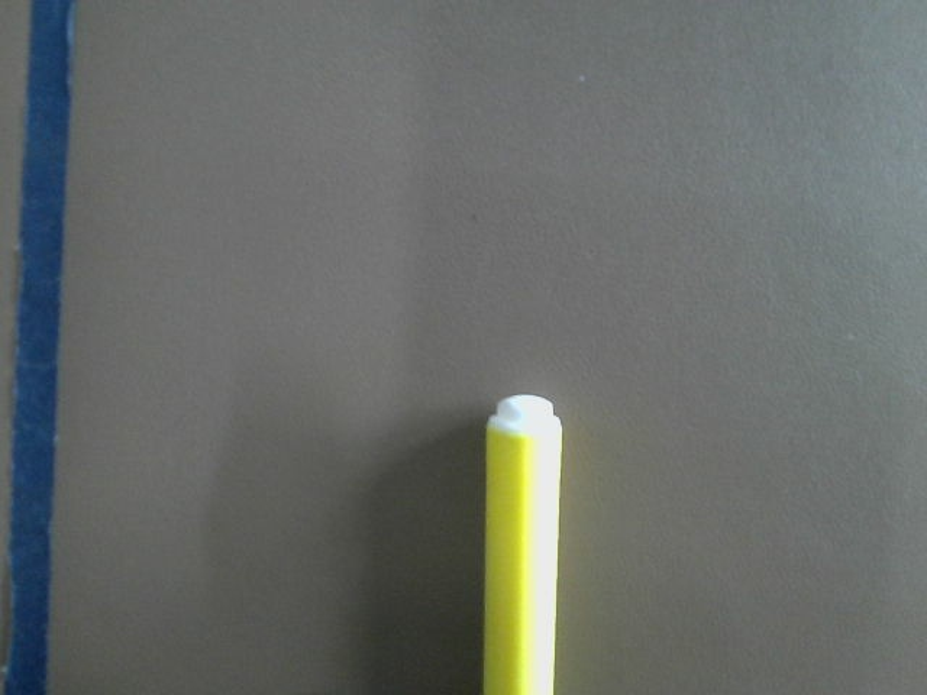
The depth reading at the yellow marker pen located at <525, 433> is 0.14 meters.
